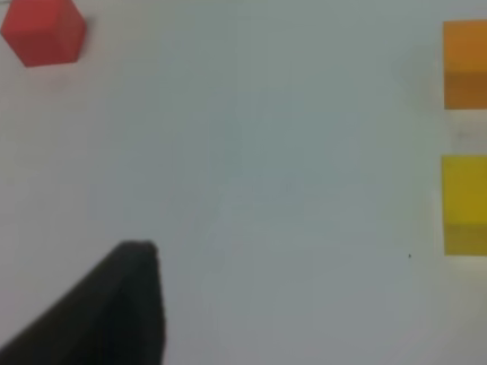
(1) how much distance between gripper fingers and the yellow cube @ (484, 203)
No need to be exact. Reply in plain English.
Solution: Right now, the yellow cube @ (484, 203) is 0.25 m from the gripper tips.
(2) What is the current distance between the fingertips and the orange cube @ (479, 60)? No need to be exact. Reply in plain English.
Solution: From the fingertips, the distance to the orange cube @ (479, 60) comes to 0.31 m.
